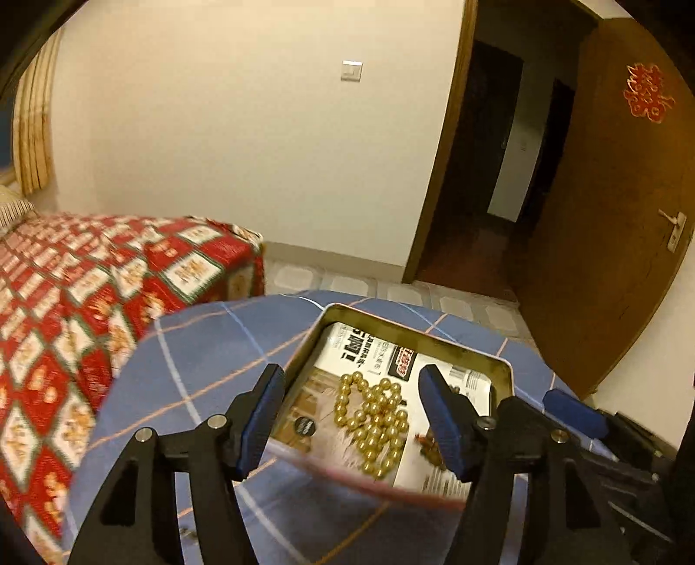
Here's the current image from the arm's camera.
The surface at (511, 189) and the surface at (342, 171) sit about 237 cm from each other.
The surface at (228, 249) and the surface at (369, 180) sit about 93 cm from each other.
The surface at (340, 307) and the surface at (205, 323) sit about 15 cm from each other.
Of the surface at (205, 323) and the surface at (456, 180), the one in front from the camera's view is the surface at (205, 323).
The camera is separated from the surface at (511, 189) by 246 cm.
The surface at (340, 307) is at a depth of 26 cm.
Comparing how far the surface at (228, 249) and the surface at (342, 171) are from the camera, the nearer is the surface at (228, 249).
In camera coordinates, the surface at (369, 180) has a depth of 117 cm.
